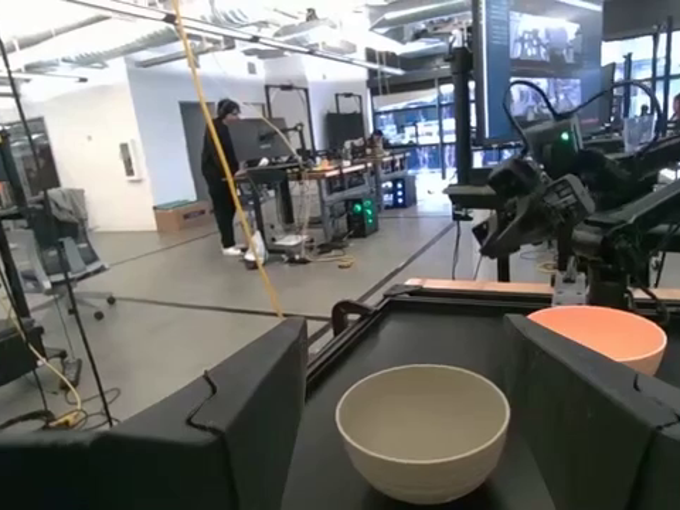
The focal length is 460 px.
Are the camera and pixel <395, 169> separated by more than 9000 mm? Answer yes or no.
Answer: No
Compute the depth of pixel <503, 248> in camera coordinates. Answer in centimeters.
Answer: 57.5
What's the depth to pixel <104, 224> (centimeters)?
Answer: 684.0
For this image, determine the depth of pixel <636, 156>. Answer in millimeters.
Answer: 652
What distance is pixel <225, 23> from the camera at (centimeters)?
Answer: 570.4
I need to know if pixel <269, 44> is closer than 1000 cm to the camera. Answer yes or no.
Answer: Yes
